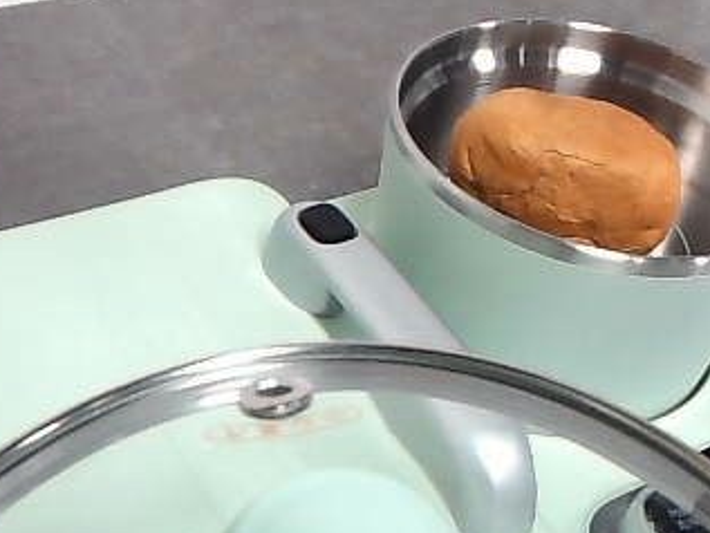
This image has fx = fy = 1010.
- distance from camera to the steamer at (549,316), in cm?
- 35.0cm.
- How distant is the lid at (281,397) from the surface at (75,88), in cm?
- 46.4cm.
- Please tell me the depth of the lid at (281,397) as seen from the camera. [cm]
- 19.6cm.
